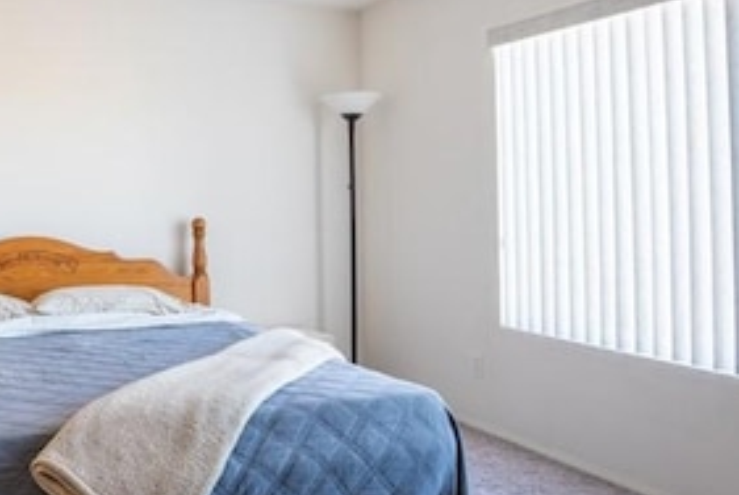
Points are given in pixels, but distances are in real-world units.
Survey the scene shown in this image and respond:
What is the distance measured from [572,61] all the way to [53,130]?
259 centimetres

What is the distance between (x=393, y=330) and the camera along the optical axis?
4.50 meters

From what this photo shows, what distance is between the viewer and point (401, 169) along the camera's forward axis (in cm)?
435

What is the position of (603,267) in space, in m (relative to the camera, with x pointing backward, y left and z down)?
(-3.47, -0.95, 0.06)

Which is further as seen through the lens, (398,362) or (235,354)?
(398,362)

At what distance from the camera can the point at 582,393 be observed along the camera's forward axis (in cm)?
352

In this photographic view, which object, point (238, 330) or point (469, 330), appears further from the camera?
point (469, 330)

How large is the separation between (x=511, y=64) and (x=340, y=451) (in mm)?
2383

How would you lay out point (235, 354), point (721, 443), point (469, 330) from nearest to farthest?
point (235, 354)
point (721, 443)
point (469, 330)

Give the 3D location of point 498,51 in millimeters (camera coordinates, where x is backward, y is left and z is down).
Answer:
(-3753, -606, -999)

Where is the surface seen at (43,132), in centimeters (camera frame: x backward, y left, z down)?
(-351, 175, -61)

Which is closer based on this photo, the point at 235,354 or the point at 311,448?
the point at 311,448

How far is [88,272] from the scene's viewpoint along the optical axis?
3.56m

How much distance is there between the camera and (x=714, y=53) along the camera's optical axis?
3.00m

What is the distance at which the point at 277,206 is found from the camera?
4376mm

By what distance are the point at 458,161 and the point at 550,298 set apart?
831 mm

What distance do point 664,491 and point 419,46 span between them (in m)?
2.41

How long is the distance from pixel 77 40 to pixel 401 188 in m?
2.06

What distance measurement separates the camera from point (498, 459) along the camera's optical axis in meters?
3.57

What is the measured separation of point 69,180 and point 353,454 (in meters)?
2.40

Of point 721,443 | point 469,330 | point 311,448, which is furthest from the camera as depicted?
point 469,330

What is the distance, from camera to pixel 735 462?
302cm

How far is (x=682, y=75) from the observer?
3.10 metres
